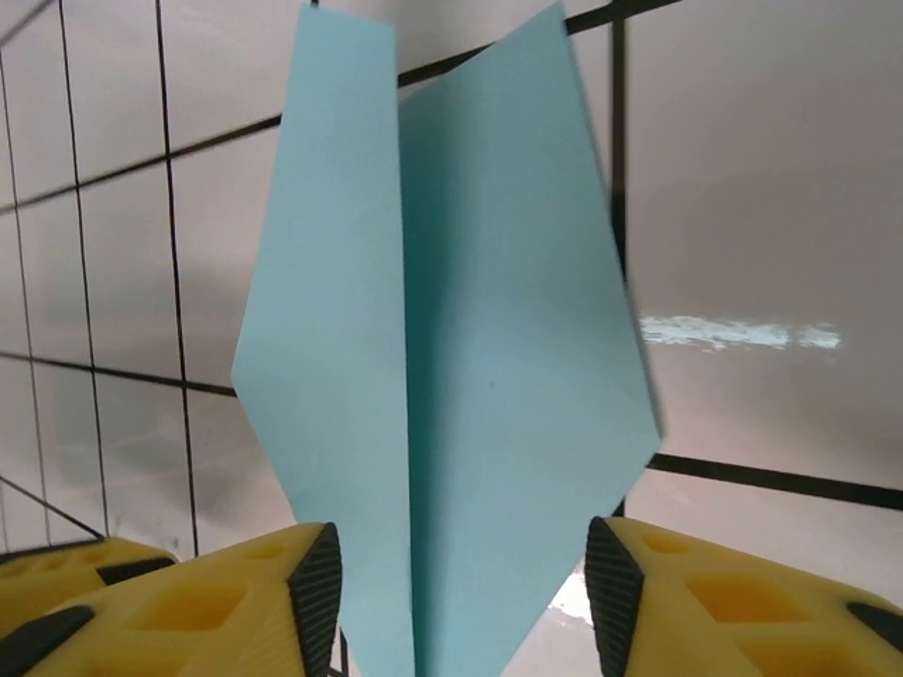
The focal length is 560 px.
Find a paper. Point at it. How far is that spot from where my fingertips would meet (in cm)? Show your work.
Where the fingertips would meet: pixel (463, 550), depth ≈ 9.3 cm
Paper: pixel (534, 436), depth ≈ 14.5 cm
Forward = object depth - fingertip depth = 14.5 - 9.3 = 5.2 cm
Right of the fingertips ≈ 1.9 cm
Down from the fingertips ≈ -1.1 cm
Distance = √(forward² + right² + down²) = √(5.2² + 1.9² + (-1.1)²) = 5.6 cm
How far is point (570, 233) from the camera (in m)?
0.13
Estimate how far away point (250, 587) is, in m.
0.07
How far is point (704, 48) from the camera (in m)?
0.11
